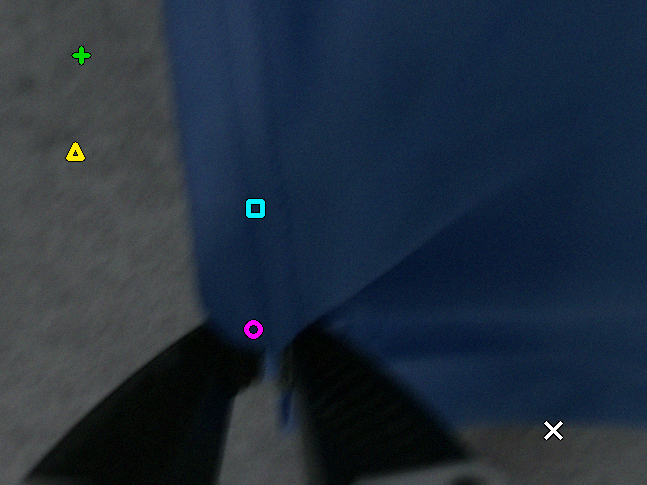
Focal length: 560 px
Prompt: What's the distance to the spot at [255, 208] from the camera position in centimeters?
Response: 10.8 centimetres

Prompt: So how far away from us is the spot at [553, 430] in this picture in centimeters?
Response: 20.7 centimetres

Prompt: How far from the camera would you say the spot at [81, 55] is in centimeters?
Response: 12.4 centimetres

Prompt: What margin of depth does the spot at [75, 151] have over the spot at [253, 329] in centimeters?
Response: 2.1 centimetres

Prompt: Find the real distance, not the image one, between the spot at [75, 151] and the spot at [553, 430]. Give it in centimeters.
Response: 18.3 centimetres

